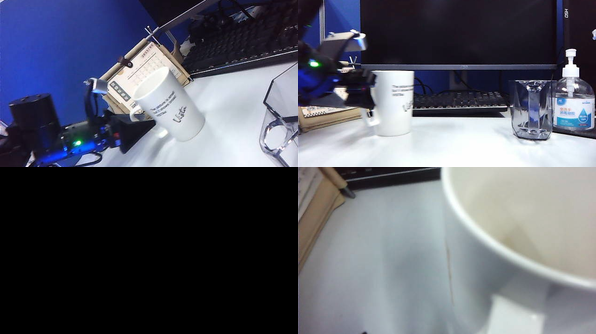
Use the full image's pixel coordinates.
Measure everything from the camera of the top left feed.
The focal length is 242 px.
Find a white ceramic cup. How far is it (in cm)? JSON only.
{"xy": [171, 110], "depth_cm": 40.7}
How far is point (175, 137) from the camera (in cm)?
44.5
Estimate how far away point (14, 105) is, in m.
0.353
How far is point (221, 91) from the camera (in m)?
0.494
